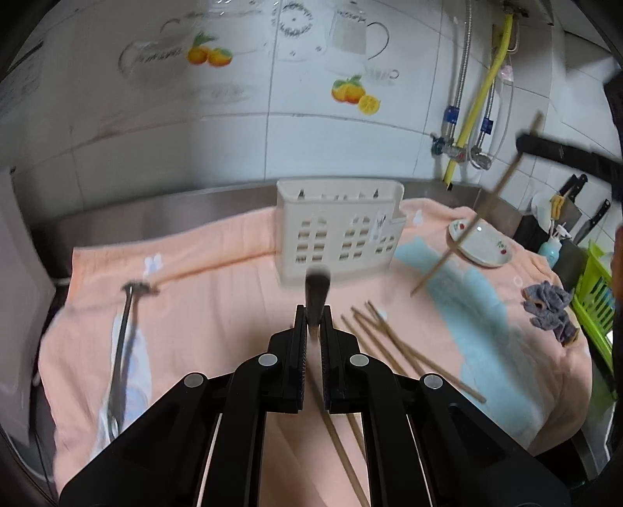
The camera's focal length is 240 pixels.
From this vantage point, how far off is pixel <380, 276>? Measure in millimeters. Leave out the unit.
389

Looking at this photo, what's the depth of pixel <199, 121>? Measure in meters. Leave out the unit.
0.279

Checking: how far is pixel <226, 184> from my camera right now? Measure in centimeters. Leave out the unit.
35.5

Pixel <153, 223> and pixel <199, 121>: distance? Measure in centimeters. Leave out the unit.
16.9

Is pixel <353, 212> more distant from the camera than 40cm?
no

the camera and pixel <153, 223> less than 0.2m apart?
no

